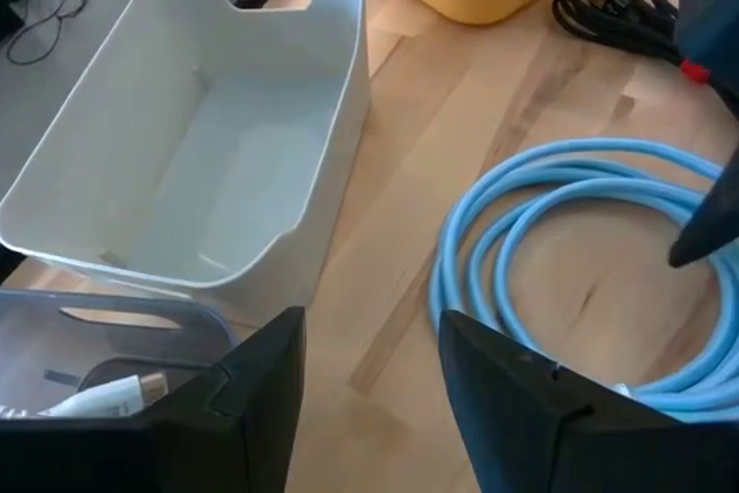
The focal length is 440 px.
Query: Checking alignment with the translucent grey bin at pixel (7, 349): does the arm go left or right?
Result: left
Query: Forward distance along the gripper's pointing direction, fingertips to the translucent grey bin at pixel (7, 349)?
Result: 6.6 centimeters
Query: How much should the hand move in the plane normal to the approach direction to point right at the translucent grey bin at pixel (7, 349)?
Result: 15.0 centimeters to the left, 4.9 centimeters down
